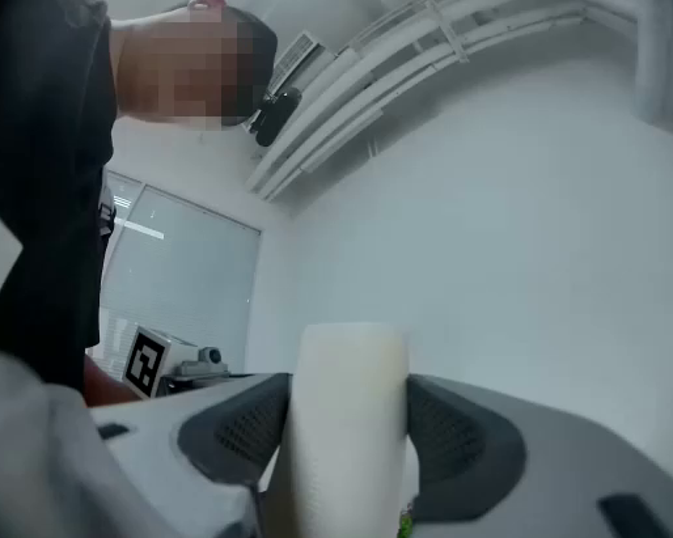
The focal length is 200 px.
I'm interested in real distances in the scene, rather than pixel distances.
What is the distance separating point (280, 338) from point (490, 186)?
171.6 centimetres

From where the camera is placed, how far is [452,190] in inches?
33.22

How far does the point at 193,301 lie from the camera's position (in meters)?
1.20

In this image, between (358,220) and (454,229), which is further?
(358,220)

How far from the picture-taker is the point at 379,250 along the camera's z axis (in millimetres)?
1077

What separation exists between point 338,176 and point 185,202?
1232mm

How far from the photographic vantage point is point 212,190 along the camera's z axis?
58.42 inches

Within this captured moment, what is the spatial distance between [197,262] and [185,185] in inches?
25.17

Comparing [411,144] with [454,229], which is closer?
[454,229]

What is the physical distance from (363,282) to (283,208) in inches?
50.28

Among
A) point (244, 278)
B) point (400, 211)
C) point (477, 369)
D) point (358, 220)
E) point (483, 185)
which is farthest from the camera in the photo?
point (244, 278)

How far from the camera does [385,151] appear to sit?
1.28m

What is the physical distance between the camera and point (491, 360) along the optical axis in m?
0.54

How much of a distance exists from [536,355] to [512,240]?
442 millimetres

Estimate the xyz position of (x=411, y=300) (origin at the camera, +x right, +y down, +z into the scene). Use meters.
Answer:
(0.342, 0.143, 0.851)

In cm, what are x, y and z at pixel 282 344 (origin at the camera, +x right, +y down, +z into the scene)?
(-44.7, 60.7, 152.4)

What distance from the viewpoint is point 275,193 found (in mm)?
1757

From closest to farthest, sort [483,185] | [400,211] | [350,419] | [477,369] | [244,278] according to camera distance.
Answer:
1. [350,419]
2. [477,369]
3. [483,185]
4. [400,211]
5. [244,278]

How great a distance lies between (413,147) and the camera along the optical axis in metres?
1.11

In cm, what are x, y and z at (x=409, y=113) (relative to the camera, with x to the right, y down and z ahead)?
(51.4, -119.1, 122.6)

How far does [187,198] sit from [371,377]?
1.81 meters

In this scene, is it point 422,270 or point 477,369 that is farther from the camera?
point 422,270

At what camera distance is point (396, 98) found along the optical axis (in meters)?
1.39
